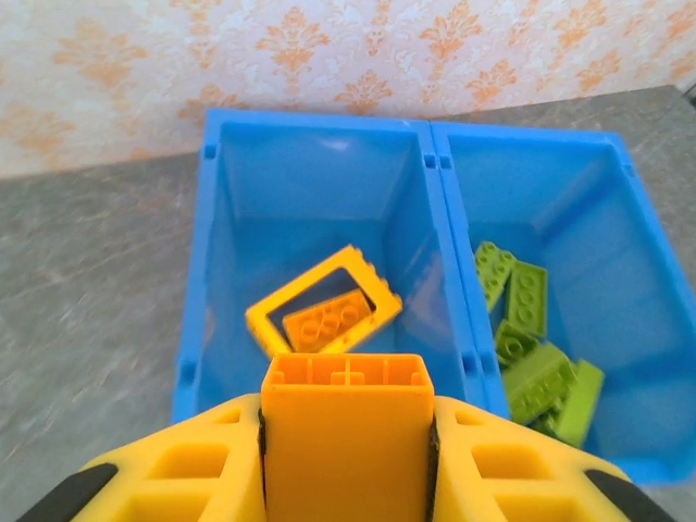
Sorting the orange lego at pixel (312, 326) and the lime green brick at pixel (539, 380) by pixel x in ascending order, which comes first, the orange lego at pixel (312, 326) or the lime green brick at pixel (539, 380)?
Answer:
the orange lego
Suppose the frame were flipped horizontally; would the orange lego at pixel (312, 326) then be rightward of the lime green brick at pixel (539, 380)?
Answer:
yes
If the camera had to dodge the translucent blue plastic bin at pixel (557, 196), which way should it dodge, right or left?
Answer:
left
